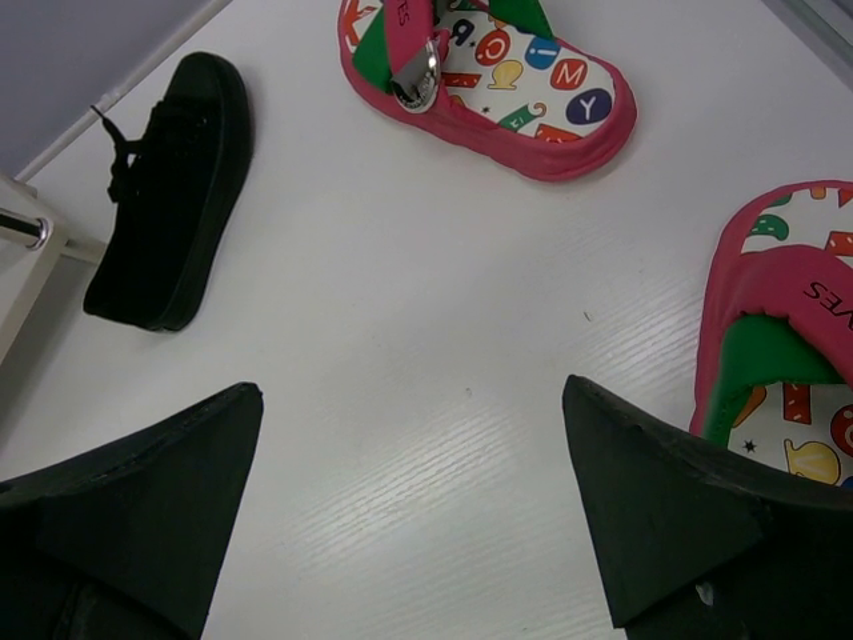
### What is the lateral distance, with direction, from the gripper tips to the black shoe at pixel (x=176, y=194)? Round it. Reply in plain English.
With respect to the gripper tips, the lateral displacement of the black shoe at pixel (x=176, y=194) is 0.20 metres to the left.

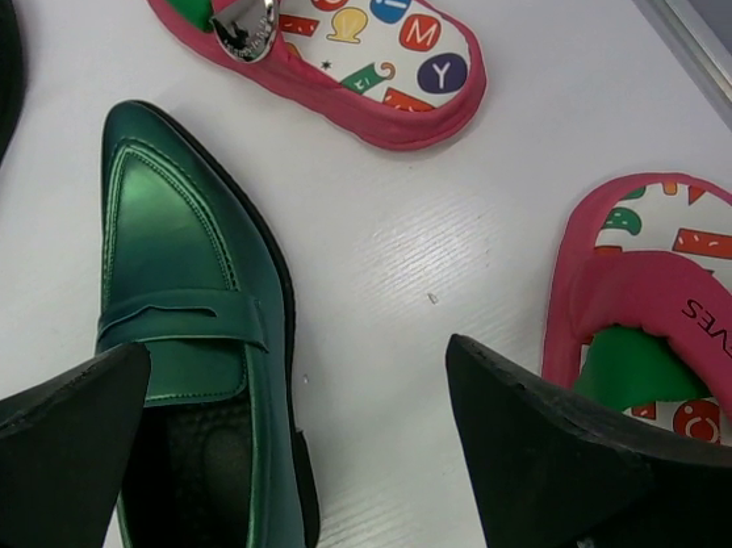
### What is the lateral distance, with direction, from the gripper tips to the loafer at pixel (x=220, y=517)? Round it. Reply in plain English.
With respect to the gripper tips, the lateral displacement of the loafer at pixel (x=220, y=517) is 0.05 metres to the left.

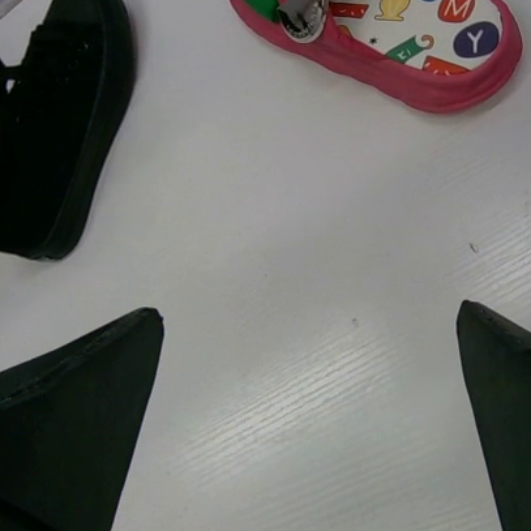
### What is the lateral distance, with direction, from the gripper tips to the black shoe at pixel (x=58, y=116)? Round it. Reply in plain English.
With respect to the gripper tips, the lateral displacement of the black shoe at pixel (x=58, y=116) is 0.21 metres to the left.

